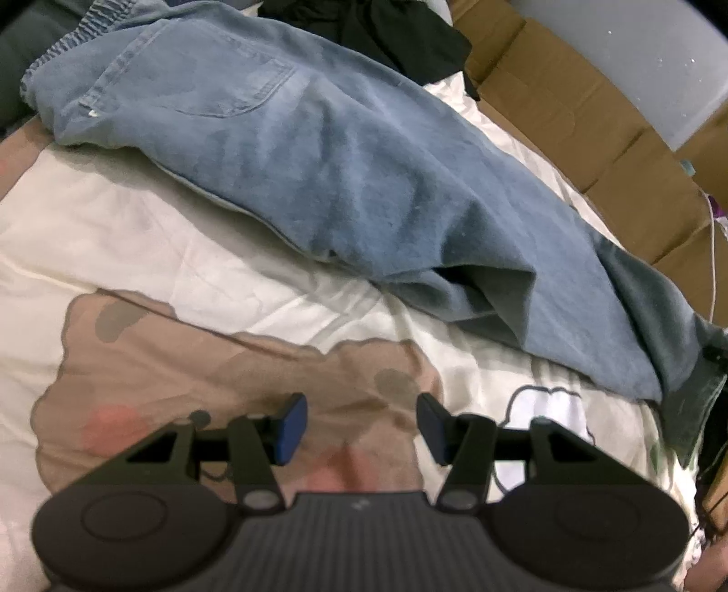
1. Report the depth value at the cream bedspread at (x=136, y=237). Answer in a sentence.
That's 16.1 cm.
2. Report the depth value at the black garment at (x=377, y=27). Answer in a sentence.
That's 25.9 cm.
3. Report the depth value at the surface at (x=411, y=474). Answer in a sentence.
That's 16.1 cm.
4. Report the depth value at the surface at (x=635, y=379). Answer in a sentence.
That's 27.3 cm.
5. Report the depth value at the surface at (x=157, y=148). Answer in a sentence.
That's 15.3 cm.
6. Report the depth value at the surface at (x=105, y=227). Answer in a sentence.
That's 15.6 cm.
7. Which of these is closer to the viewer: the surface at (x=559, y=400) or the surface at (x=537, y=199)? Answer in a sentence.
The surface at (x=559, y=400) is closer to the camera.
